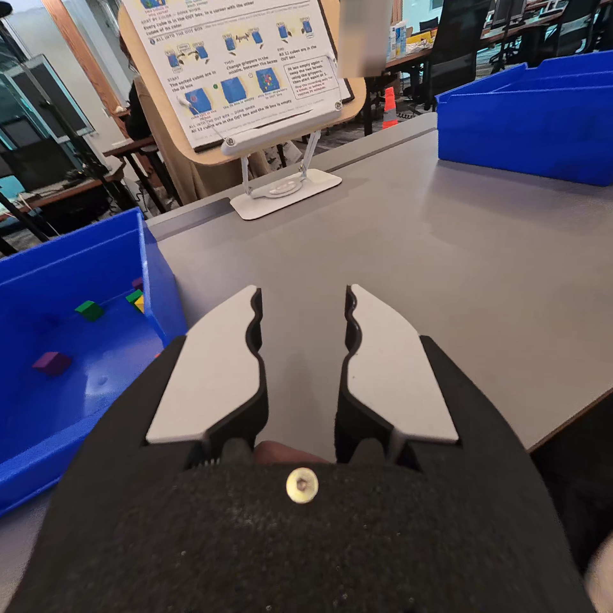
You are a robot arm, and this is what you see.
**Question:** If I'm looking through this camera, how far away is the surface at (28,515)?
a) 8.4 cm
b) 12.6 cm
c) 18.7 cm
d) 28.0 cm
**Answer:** c

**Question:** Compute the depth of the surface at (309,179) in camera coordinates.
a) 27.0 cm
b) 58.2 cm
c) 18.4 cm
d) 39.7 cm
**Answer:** b

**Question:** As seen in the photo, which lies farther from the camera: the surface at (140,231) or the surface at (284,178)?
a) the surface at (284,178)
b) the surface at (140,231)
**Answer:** a

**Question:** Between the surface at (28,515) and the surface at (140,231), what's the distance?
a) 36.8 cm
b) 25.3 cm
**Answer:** b

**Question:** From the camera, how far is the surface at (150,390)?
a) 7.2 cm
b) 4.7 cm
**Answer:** a

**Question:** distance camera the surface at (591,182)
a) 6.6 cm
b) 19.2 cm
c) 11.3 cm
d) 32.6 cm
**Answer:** d

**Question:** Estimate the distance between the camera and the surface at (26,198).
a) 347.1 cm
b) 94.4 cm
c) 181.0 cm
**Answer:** c

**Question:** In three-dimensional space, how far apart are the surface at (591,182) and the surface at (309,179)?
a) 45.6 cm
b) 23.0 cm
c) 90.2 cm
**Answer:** a

